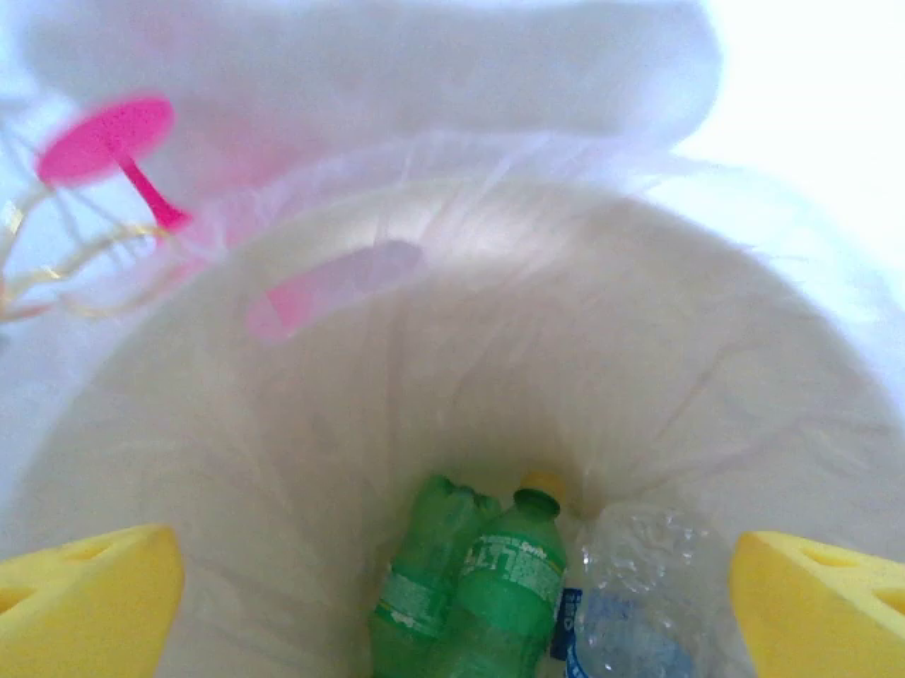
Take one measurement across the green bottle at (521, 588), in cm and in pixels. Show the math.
Actual size ≈ 5.7 cm
Endpoints: (464, 566), (556, 602)
Apparent size = sqrt((556 - 464)^2 + (602 - 566)^2) = 99 px
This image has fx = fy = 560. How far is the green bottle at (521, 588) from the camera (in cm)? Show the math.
Depth = focal length * actual size / apparent size = 560 * 5.7 / 99 = 32.2 cm
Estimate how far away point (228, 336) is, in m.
0.236
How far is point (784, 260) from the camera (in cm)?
16.9
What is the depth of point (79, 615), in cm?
7.1
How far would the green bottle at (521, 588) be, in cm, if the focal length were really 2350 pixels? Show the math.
Depth = focal length * actual size / apparent size = 2350 * 5.7 / 99 = 135.3 cm
